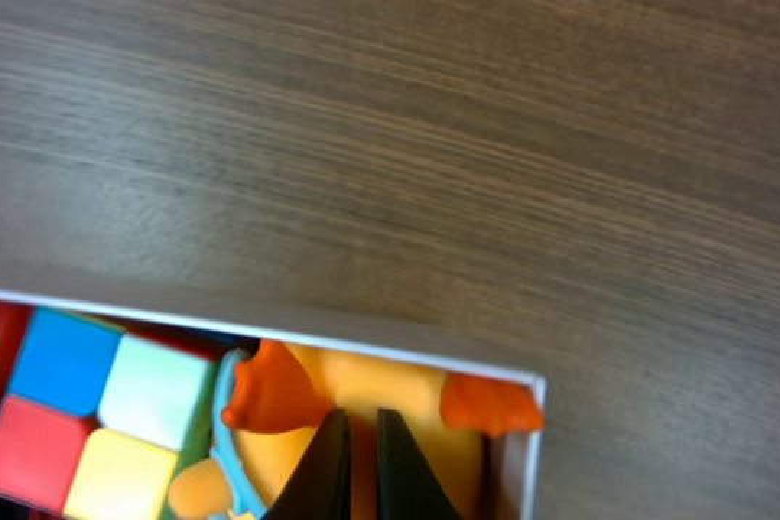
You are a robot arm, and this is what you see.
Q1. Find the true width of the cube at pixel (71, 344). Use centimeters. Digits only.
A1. 2.4

